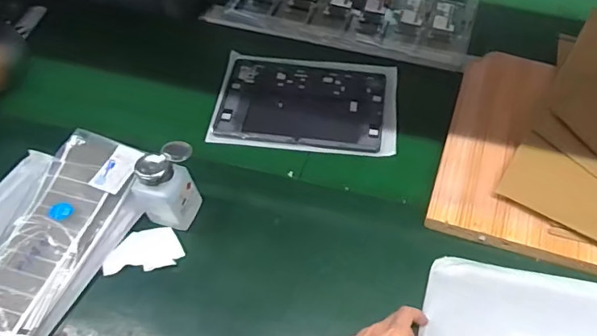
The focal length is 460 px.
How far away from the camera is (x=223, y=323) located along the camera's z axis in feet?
1.815

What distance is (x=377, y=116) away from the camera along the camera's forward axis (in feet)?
2.434

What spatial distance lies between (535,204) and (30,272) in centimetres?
63.6

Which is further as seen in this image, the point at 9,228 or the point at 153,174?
the point at 9,228

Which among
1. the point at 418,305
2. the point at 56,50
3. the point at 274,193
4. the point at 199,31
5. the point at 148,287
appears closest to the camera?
the point at 418,305

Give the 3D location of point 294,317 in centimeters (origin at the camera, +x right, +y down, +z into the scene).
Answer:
(-0.4, 17.9, 54.8)

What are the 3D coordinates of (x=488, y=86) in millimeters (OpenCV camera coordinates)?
(305, -131, 724)

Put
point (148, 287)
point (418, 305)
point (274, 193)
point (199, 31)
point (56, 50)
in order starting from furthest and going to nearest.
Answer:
point (199, 31)
point (56, 50)
point (274, 193)
point (148, 287)
point (418, 305)

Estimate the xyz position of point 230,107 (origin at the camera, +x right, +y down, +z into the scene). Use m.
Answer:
(-0.103, -0.094, 0.770)

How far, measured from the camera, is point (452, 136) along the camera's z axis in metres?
0.671

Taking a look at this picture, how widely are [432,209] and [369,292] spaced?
0.463 feet

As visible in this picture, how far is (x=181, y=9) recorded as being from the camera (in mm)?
932

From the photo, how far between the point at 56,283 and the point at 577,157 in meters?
0.706

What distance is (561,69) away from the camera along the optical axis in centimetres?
73.0

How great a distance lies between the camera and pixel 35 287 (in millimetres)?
585

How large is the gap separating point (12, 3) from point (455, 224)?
87.4 cm

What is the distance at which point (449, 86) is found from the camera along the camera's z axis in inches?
29.47

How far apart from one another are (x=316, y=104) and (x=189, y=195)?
26.6 cm

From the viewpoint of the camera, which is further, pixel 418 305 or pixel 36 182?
pixel 36 182

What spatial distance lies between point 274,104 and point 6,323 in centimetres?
45.2

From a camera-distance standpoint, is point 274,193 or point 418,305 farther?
point 274,193

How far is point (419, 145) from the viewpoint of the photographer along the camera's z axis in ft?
2.269

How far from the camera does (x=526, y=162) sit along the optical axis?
24.61 inches
